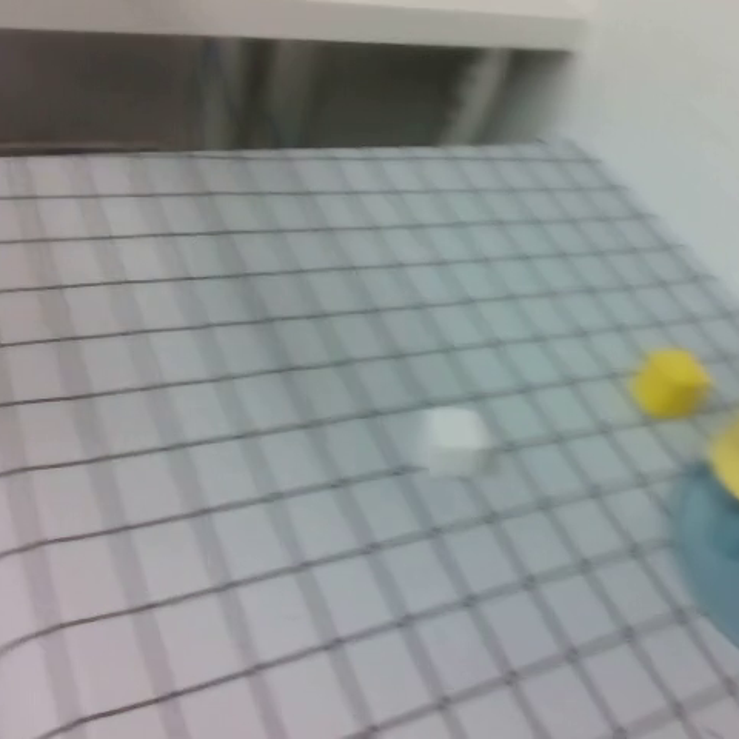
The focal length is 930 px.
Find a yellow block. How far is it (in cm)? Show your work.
Location: (672, 384)
Edge pixels: (644, 410), (695, 359)
Apparent span = sqrt((695 - 644)^2 + (410 - 359)^2) = 72 px
Real span: about 5.0 cm
Depth = focal length * real span / apparent span = 930 * 5.0 / 72 = 64.6 cm
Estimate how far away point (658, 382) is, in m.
0.644
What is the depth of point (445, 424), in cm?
55.3
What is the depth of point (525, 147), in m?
0.875
